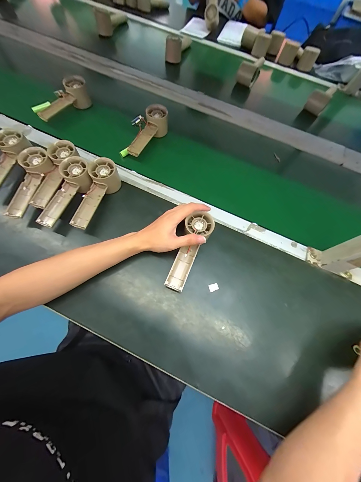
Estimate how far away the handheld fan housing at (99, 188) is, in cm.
37.9
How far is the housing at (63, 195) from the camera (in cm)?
37.6
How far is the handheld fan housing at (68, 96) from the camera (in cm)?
49.7
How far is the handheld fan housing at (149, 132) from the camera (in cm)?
46.9
